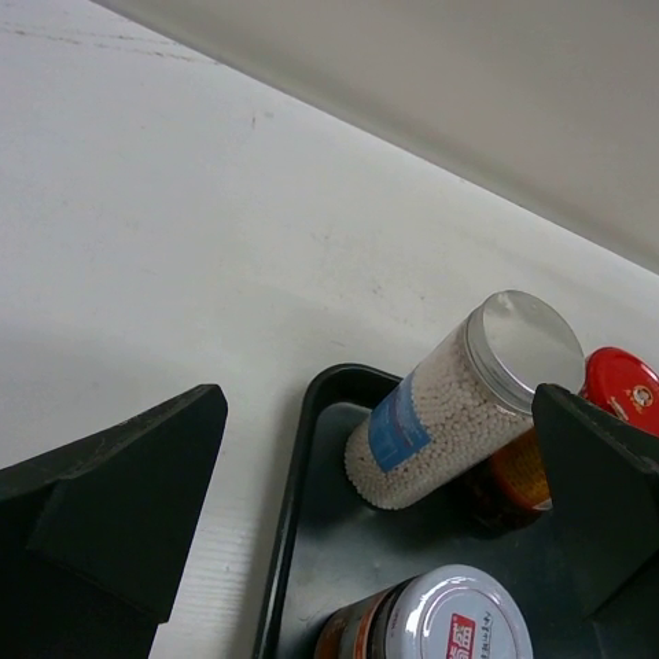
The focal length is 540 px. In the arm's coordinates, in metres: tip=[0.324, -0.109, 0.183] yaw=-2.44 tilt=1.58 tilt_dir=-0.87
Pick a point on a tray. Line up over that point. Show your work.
Tray: pixel (343, 549)
Where the gripper would land: (219, 564)
Gap right in the image ≈ 0.066 m
Gap up in the image ≈ 0.016 m
Image right, in the arm's axes = (cos(yaw), sin(yaw)) = (cos(-2.44), sin(-2.44)) = (-0.764, -0.645)
Image up, in the arm's axes = (-sin(yaw), cos(yaw)) = (0.645, -0.764)
Move = gap right × image right + gap up × image up = 0.066 × (-0.764, -0.645) + 0.016 × (0.645, -0.764) = (-0.040, -0.055) m
Target = tip + move = (0.324, -0.109) + (-0.040, -0.055) = (0.284, -0.164) m
Distance to move = √((-0.040)² + (-0.055)²) = 0.068 m
Lined up before the move (within 0.02 m)? 0.068 ≥ 0.02, so no
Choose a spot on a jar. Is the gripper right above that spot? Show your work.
Jar: pixel (463, 404)
Where the gripper would land: (219, 564)
Gap right in the image ≈ 0.068 m
Gap up in the image ≈ 0.047 m
Image right, in the arm's axes = (cos(yaw), sin(yaw)) = (cos(-2.44), sin(-2.44)) = (-0.764, -0.645)
Image up, in the arm's axes = (-sin(yaw), cos(yaw)) = (0.645, -0.764)
Move = gap right × image right + gap up × image up = 0.068 × (-0.764, -0.645) + 0.047 × (0.645, -0.764) = (-0.022, -0.080) m
Target = tip + move = (0.324, -0.109) + (-0.022, -0.080) = (0.302, -0.189) m
Distance to move = √((-0.022)² + (-0.080)²) = 0.083 m
Lined up (within 0.02 m)? 0.083 ≥ 0.02, so no
